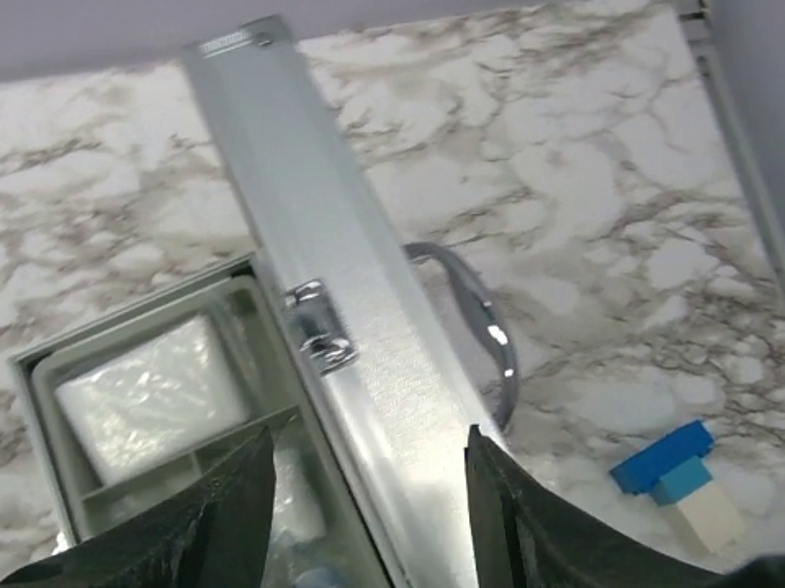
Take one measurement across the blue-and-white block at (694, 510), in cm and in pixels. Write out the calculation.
Real size ≈ 7.9 cm
Opposite edges: (653, 443), (718, 549)
Size in the image = √((718 - 653)² + (549 - 443)²) = 124 px
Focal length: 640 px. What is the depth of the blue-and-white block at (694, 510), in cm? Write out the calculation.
Distance = focal length × real size / size in the image = 640 × 7.9 / 124 = 40.8 cm
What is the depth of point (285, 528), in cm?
34.8
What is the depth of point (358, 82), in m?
0.562
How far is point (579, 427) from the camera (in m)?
0.472
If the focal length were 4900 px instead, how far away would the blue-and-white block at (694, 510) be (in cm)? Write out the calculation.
Distance = focal length × real size / size in the image = 4900 × 7.9 / 124 = 312.2 cm
